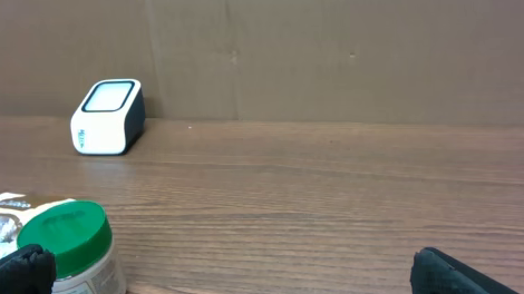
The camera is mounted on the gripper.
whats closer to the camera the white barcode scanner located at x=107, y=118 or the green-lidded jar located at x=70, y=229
the green-lidded jar
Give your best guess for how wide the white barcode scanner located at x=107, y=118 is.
11.1cm
